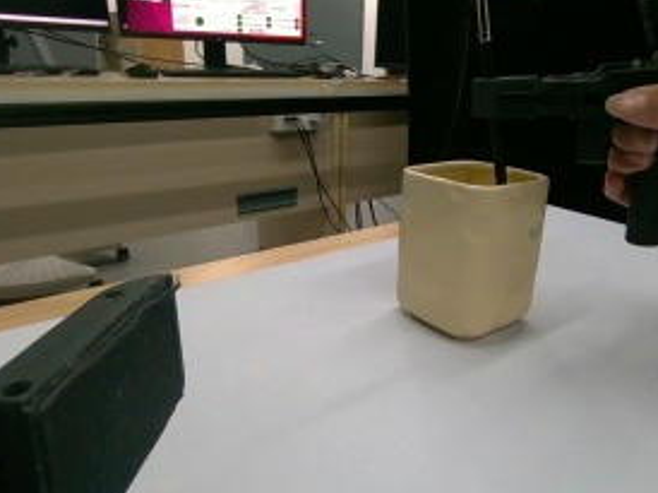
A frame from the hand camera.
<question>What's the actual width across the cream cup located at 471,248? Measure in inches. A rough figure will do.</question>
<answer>4</answer>
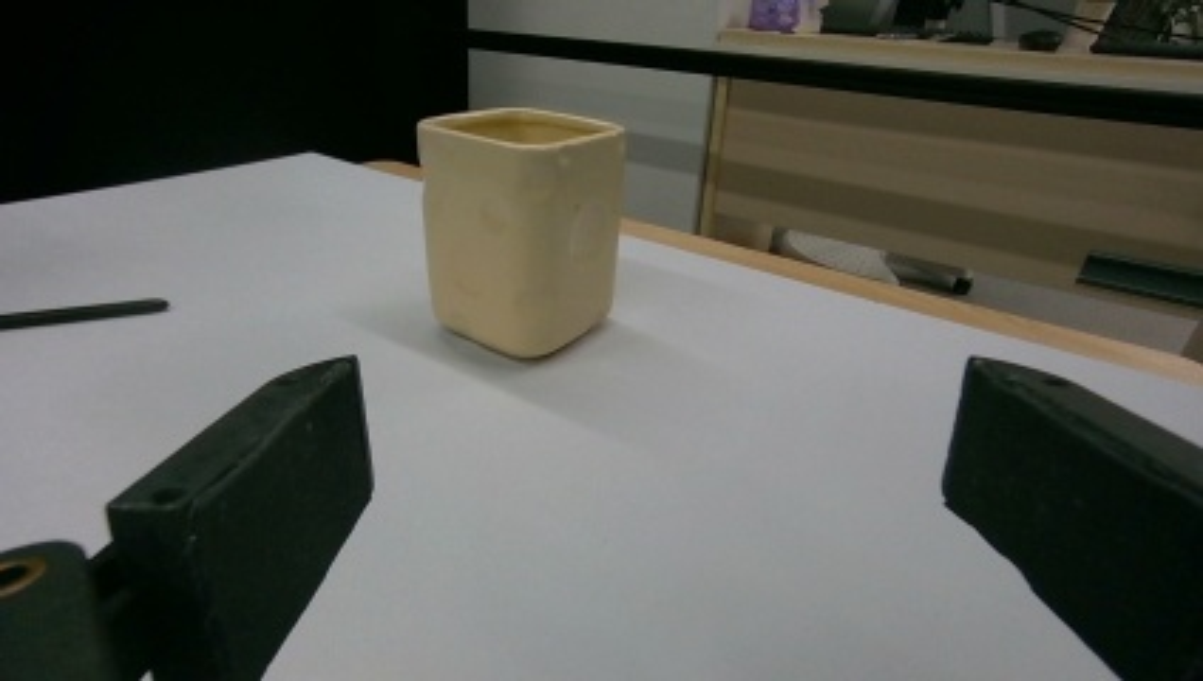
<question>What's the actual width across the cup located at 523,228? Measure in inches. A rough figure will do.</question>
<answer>4</answer>
